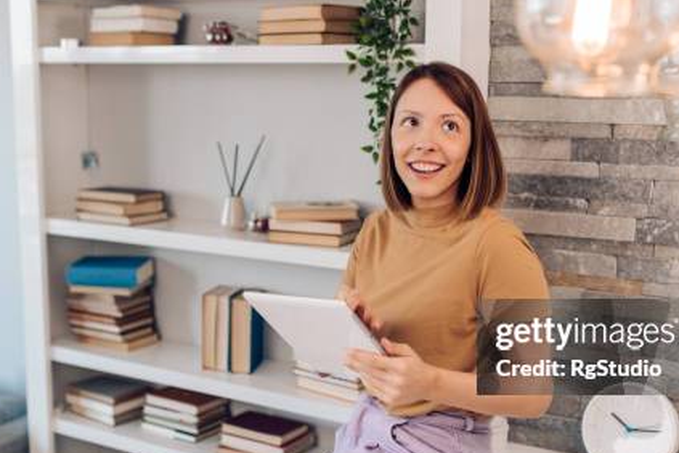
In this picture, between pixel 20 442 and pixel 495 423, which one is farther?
pixel 20 442

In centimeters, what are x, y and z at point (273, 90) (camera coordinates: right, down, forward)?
(-18, -37, 250)

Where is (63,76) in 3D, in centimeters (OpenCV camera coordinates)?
(-83, -45, 276)

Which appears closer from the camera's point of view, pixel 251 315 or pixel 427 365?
pixel 427 365

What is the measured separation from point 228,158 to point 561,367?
3.69 feet

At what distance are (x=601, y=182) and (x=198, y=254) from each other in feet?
4.23

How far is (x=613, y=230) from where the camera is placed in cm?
190

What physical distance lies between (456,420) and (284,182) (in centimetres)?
106

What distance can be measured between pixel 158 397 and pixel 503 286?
4.57 ft

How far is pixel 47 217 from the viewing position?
2696mm

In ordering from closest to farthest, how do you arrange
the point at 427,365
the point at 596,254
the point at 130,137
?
the point at 427,365 < the point at 596,254 < the point at 130,137

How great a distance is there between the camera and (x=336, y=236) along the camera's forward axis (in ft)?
7.27

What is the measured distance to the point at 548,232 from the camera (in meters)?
1.98

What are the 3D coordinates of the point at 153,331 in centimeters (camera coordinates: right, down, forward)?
(-57, 32, 281)

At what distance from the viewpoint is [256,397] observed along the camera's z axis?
2340 mm

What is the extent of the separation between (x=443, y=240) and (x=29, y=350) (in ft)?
5.36

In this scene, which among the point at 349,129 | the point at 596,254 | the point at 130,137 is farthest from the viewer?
the point at 130,137

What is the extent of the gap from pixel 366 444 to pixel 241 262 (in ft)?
3.48

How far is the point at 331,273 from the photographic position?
2.46 meters

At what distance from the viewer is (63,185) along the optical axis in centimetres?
277

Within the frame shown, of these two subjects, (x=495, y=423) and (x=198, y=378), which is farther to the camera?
(x=198, y=378)

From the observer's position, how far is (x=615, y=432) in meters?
1.88

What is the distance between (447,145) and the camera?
64.2 inches
